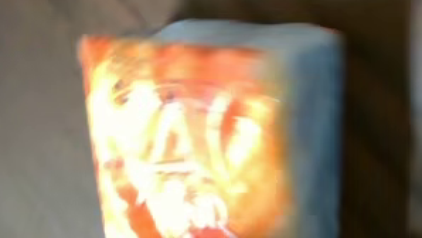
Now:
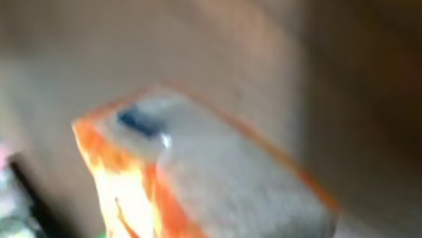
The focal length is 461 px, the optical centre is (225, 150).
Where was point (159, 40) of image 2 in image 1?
hidden
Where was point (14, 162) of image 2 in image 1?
out of view
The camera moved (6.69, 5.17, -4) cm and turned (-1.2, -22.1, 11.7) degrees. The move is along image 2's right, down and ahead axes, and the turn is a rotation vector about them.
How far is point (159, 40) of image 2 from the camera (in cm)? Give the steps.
In image 1: hidden, so can't triangulate
Depth ~ 16.2 cm
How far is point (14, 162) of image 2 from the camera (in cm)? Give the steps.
In image 1: out of view, so can't triangulate
Depth ~ 62.8 cm
